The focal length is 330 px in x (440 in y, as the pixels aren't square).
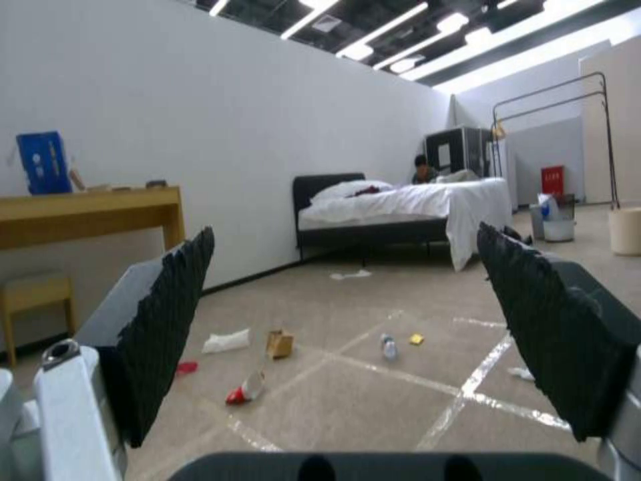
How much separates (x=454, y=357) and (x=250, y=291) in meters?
2.142

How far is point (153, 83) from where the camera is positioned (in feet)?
9.533

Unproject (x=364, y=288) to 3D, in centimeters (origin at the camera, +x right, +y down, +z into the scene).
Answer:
(33.8, 27.5, 257.0)

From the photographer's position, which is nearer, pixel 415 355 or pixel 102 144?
pixel 415 355

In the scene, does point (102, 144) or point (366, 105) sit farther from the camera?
point (366, 105)

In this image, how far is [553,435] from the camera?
33.93 inches

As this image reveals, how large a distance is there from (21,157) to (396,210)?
109.10 inches

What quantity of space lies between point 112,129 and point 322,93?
8.572ft

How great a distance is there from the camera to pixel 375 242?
3.288 m

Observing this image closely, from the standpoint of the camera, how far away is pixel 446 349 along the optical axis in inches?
55.51

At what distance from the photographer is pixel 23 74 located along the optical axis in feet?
7.565

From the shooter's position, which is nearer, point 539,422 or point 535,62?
point 539,422

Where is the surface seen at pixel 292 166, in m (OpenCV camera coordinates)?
(-0.362, -0.696, 4.006)

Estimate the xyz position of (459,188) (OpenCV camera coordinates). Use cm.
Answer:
(115.2, -33.3, 270.0)

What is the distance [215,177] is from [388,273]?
1.863 meters

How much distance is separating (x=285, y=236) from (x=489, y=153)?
4.204 meters

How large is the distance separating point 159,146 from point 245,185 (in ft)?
2.941

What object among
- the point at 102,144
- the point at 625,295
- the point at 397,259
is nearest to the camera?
the point at 625,295

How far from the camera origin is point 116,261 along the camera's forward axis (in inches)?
104.98

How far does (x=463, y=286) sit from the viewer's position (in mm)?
2222

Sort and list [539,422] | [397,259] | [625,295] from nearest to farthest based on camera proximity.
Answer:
[539,422]
[625,295]
[397,259]

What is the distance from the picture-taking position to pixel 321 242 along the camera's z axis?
3790mm

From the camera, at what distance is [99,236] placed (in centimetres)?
258.5
